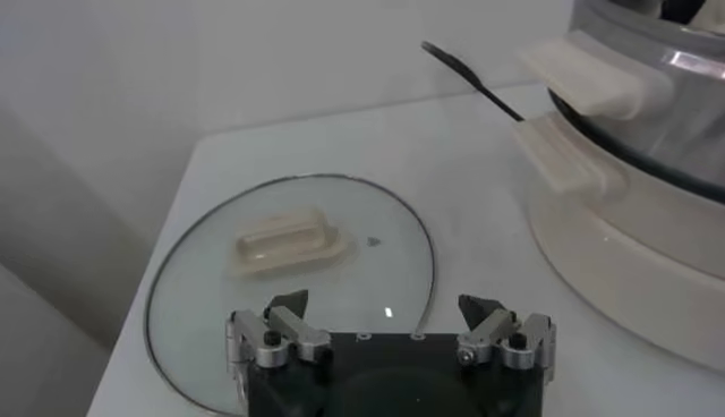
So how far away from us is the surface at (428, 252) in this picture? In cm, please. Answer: 36.3
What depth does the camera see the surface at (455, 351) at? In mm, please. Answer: 150
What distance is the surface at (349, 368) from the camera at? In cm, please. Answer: 14.1
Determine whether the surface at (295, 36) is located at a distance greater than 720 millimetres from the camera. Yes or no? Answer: No.
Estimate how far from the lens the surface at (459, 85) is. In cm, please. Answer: 57.9
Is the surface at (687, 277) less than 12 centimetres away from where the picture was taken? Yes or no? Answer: No.
